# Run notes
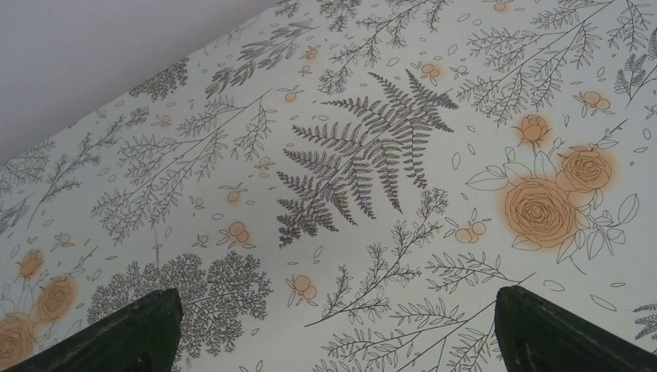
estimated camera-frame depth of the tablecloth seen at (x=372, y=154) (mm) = 233
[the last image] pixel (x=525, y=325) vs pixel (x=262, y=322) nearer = pixel (x=525, y=325)
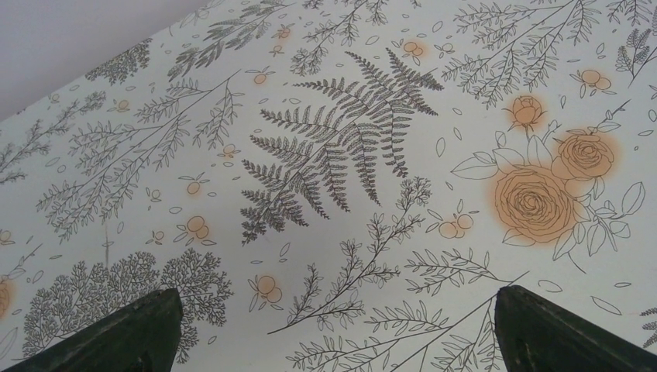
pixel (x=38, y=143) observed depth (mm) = 248
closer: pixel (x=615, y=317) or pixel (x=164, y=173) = pixel (x=615, y=317)
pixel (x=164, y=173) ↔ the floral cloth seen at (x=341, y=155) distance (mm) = 119
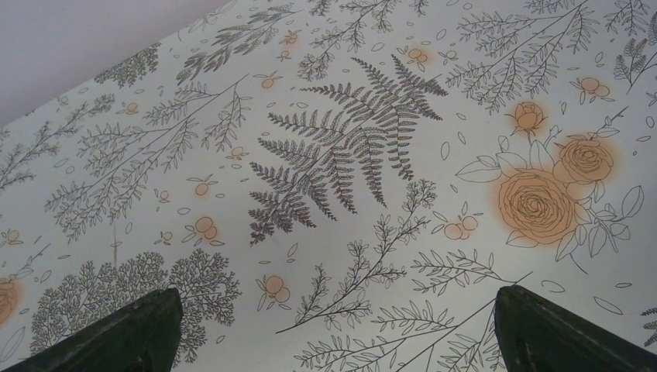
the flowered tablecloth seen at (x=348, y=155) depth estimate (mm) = 212
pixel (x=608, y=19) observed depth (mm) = 219
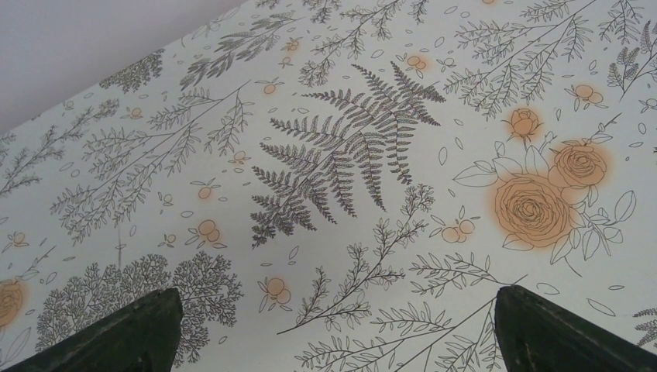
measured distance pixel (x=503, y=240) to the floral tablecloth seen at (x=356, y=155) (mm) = 99
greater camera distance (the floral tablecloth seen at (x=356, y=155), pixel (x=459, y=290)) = floral tablecloth seen at (x=356, y=155)
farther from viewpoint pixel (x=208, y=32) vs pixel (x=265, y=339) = pixel (x=208, y=32)
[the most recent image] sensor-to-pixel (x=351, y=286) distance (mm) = 188
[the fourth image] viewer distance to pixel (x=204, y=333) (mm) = 190
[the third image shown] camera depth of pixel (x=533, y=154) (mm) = 195
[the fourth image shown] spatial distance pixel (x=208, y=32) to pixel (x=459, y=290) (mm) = 269
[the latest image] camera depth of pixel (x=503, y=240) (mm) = 185
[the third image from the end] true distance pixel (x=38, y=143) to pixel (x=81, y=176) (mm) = 53
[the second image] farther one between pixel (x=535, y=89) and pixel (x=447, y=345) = pixel (x=535, y=89)
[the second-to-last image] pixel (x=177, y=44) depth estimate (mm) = 269
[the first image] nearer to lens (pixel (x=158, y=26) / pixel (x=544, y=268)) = pixel (x=544, y=268)
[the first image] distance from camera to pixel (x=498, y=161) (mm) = 217
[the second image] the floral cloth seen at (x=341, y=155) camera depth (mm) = 207
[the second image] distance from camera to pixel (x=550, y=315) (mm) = 73
